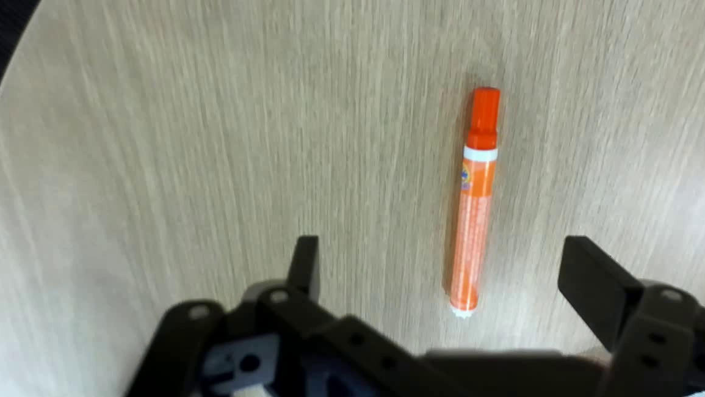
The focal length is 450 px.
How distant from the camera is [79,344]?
28.7 cm

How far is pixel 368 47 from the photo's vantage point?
0.668ft

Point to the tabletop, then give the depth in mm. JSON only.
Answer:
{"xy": [205, 132], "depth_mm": 222}

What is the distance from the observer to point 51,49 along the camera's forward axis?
0.205 m

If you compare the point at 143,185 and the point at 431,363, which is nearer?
the point at 431,363

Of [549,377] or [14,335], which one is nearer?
[549,377]

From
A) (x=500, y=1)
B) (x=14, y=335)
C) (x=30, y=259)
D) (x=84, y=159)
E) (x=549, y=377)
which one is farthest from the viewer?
(x=14, y=335)

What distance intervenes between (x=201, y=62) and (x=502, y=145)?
0.150m

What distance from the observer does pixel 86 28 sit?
20.1 cm

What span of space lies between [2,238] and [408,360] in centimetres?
26.3

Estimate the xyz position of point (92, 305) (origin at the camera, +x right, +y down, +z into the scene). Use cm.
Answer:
(-15.8, 6.5, 27.3)

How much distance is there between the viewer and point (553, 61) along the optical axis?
0.673 ft

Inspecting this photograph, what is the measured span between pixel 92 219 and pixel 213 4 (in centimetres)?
13.5

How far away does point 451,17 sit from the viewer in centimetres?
19.7

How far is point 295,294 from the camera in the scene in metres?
0.117

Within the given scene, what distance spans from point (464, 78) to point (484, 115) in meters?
0.020

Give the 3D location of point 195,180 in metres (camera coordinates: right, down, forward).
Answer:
(-0.082, -0.009, 0.233)

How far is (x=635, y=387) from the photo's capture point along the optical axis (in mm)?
76
